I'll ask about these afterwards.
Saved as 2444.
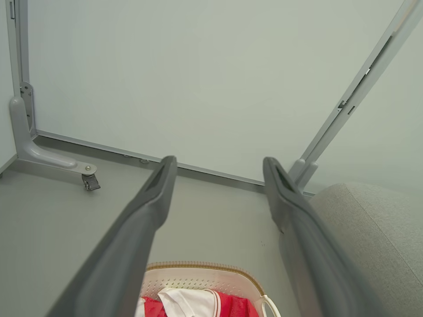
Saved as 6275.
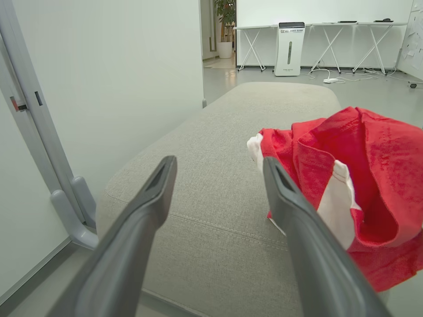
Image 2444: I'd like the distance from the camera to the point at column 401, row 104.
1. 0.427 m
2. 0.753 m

2. 0.753 m

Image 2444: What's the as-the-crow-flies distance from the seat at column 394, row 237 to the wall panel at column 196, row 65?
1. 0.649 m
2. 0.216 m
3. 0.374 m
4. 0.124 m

1. 0.649 m

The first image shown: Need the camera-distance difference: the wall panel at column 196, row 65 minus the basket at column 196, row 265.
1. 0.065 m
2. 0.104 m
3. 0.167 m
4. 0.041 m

3. 0.167 m

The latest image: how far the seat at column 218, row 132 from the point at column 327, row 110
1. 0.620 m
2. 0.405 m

2. 0.405 m

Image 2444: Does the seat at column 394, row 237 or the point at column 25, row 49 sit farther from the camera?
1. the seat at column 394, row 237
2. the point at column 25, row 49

2. the point at column 25, row 49

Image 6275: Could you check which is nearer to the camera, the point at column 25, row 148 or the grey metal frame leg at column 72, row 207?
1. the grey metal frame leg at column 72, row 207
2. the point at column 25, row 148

2. the point at column 25, row 148

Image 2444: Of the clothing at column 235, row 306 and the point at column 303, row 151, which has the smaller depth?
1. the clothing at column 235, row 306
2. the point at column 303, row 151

1. the clothing at column 235, row 306

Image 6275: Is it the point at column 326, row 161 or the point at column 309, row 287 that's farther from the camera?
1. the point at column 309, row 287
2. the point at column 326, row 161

2. the point at column 326, row 161

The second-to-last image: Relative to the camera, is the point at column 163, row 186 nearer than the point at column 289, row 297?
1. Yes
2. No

1. Yes

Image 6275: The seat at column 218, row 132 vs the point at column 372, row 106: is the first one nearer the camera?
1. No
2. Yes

2. Yes

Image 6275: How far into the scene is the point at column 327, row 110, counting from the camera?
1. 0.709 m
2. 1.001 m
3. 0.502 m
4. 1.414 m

1. 0.709 m

